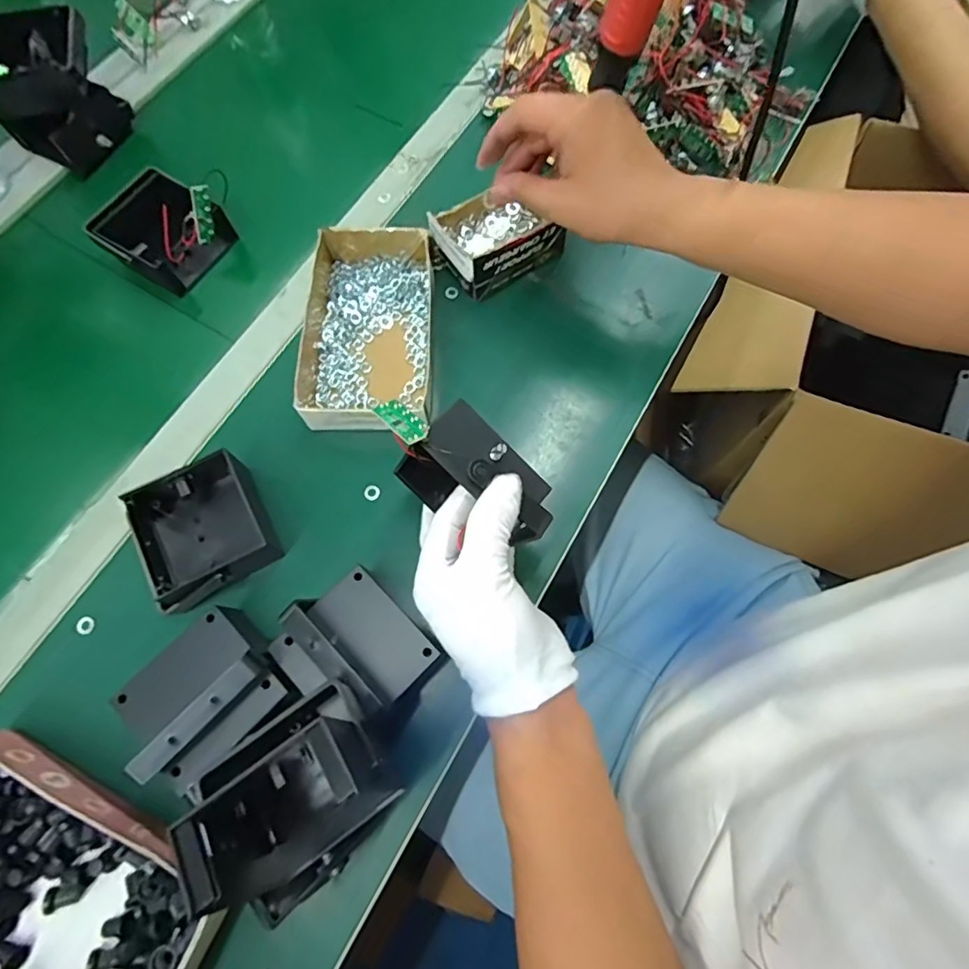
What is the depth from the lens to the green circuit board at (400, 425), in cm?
30.4
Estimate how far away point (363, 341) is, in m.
0.432
